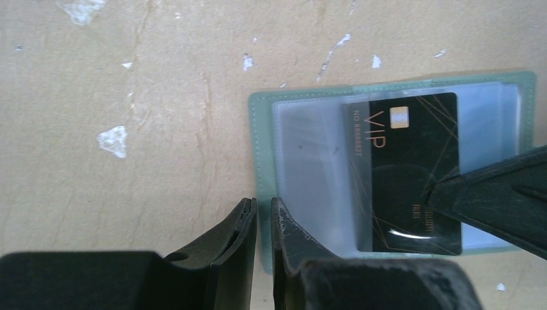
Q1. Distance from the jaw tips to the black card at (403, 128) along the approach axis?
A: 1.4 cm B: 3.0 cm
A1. B: 3.0 cm

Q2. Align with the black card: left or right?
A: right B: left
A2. A: right

